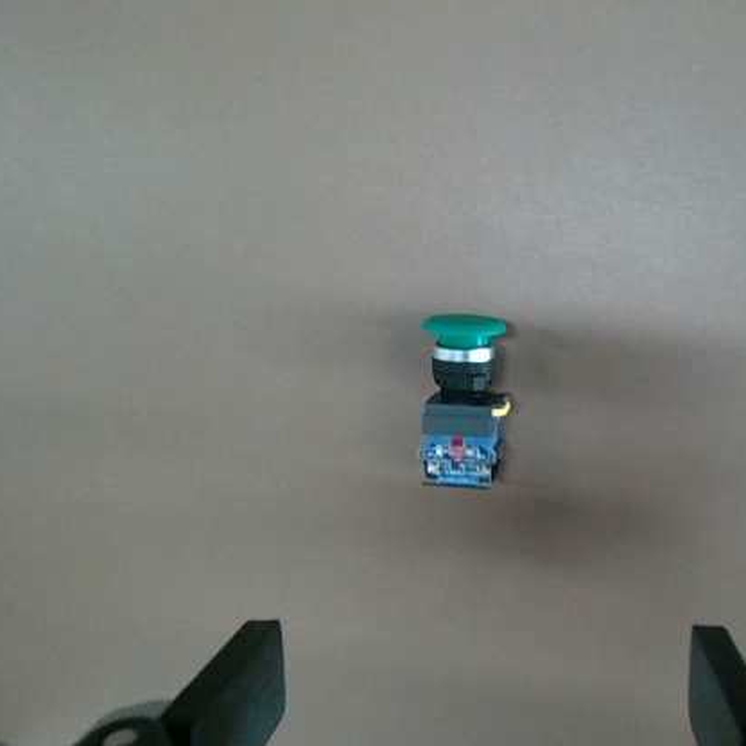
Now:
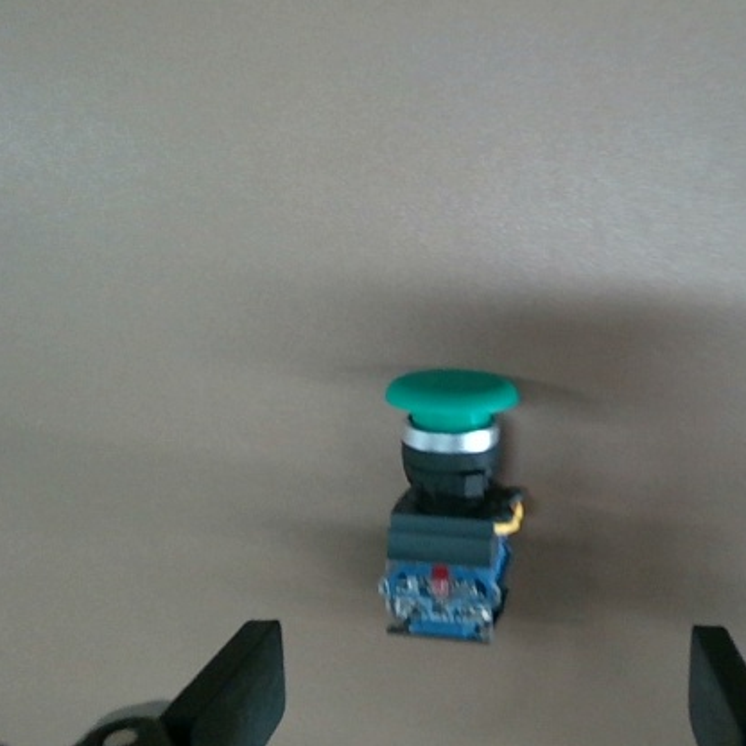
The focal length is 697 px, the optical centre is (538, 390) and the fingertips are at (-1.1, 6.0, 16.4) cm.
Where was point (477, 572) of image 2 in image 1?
[481, 441]
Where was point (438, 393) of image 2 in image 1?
[455, 323]
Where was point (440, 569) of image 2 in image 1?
[457, 440]
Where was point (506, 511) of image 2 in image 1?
[500, 403]
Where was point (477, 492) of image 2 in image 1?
[481, 387]
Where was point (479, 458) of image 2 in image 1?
[481, 366]
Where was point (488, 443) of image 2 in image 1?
[487, 357]
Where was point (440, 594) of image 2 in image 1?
[457, 456]
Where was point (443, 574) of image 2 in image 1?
[459, 443]
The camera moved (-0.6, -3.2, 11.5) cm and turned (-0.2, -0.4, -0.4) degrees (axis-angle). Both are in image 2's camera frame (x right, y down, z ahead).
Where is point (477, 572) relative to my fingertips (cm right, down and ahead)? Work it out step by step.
Match in image 1: (481, 441)
Lens distortion: small
Corrected for the turn = (481, 441) rotated by (0.2, 0.4, 0.4) degrees = (486, 438)
Parallax in y = 438 − 572 = -134 px
Pixels from centre = 438 − 390 = 48 px
Depth = (focal length × move down − pixels from centre × move ahead) ÷ parallax = (697 × (-3.2) − 48 × 11.5) ÷ (-134) = (-2230.4 − 552) ÷ (-134) = -2782.4 ÷ (-134) = 20.8 cm
Right of the camera = (x − centre x) × depth ÷ focal length = (477 − 538) × 20.8 ÷ 697 = -1.8 cm
Down from the camera = (y − centre y) × depth ÷ focal length = (572 − 390) × 20.8 ÷ 697 = 5.4 cm
From the fingertips = (right, down, depth) − fingertips = (-1.8, 5.4, 20.8) − (-1.1, 6.0, 16.4) = (-0.7, -0.6, 4.4) cm
Would closing now pinch that exact spot? no
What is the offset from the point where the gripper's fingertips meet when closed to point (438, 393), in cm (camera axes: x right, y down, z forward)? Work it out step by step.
Match in image 1: (455, 323)
Lens distortion: small
Corrected for the turn = (455, 323) rotated by (0.2, 0.4, 0.4) degrees = (460, 320)
Parallax in y = 320 − 393 = -73 px
Pixels from centre = 320 − 390 = -70 px
Depth = (focal length × move down − pixels from centre × move ahead) ÷ parallax = (697 × (-3.2) − (-70) × 11.5) ÷ (-73) = (-2230.4 − (-805)) ÷ (-73) = -1425.4 ÷ (-73) = 19.5 cm
Right of the camera = (x − centre x) × depth ÷ focal length = (438 − 538) × 19.5 ÷ 697 = -2.8 cm
Down from the camera = (y − centre y) × depth ÷ focal length = (393 − 390) × 19.5 ÷ 697 = 0.1 cm
From the fingertips = (right, down, depth) − fingertips = (-2.8, 0.1, 19.5) − (-1.1, 6.0, 16.4) = (-1.7, -5.9, 3.1) cm
Would closing now pinch that exact spot? no
